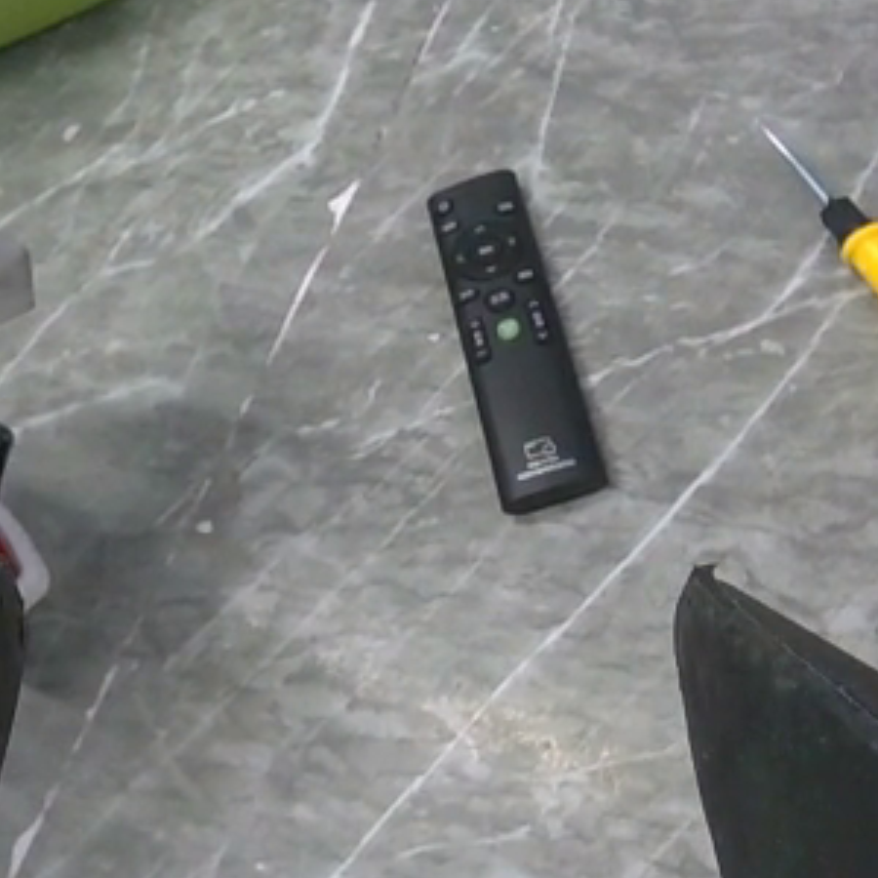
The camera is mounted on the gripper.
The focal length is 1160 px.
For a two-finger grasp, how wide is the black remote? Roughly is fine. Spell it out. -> Four centimetres.
